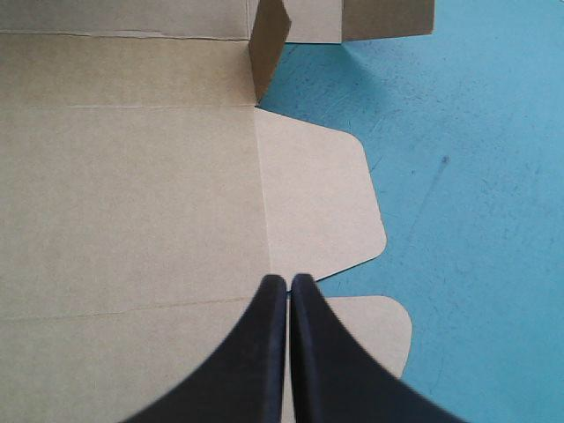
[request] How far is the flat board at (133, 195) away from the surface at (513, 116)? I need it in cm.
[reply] Approximately 38.1 cm.
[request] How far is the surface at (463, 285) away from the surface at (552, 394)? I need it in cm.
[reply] Approximately 9.2 cm.
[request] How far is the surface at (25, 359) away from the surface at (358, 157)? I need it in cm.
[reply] Approximately 29.3 cm.
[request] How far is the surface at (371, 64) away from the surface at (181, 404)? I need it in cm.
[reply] Approximately 45.0 cm.
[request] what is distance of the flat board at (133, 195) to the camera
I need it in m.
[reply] About 0.341 m from the camera.
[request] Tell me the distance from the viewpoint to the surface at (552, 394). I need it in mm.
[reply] Roughly 308 mm from the viewpoint.
